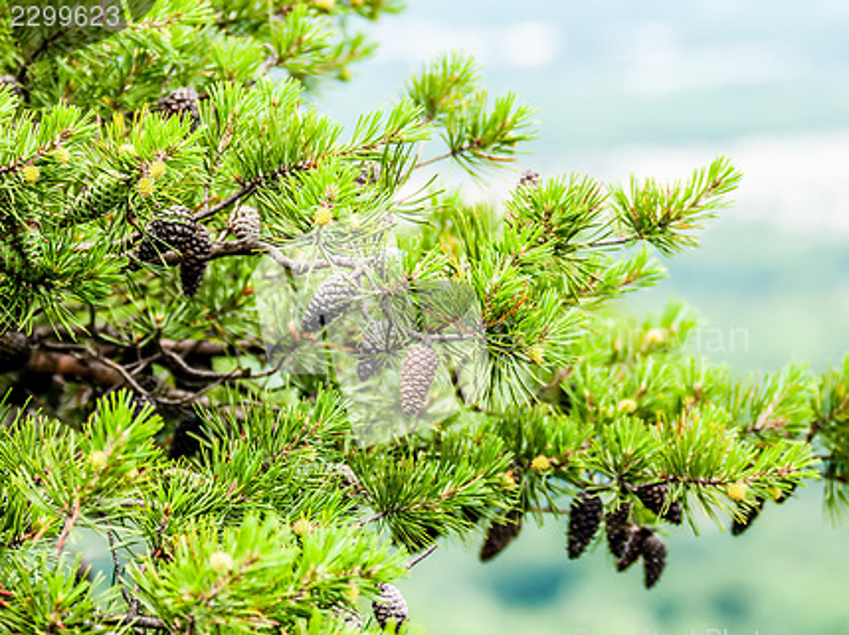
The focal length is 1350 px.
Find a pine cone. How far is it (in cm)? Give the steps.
Location: (418, 378)
Edges: (410, 414), (424, 345)
Size in the image = sqrt((424 - 410)**2 + (414 - 345)**2) = 70 px
Real size ~ 5.3 cm
Distance from the camera = focal length * real size / size in the image = 1350 * 5.3 / 70 = 102.2 cm
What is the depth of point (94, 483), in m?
0.900
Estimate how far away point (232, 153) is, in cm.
102.5
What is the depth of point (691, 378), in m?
1.359
